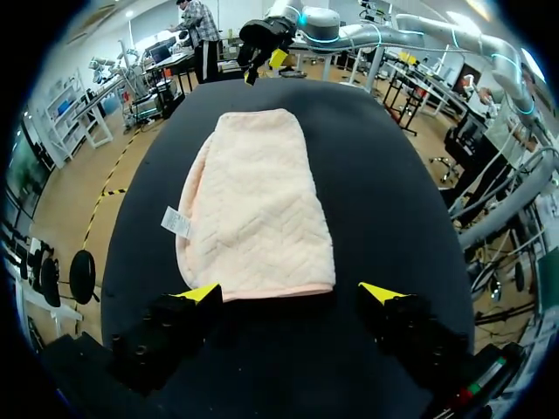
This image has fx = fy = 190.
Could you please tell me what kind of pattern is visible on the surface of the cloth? A zigzag, chevron-like texture
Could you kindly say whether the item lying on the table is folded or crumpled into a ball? Folded
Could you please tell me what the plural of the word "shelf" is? The plural of "shelf" is "shelves".
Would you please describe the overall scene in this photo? A pale pink cloth lies on a dark table in a bright indoor workspace, seen through a wide-angle lens. Gripper parts with yellow tips reach in at the bottom, and a robot arm extends over the far side of the table. People, desks and assorted equipment can be seen in the background.
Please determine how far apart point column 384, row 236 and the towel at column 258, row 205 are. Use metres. 0.19 m.
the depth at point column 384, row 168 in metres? 0.33 m.
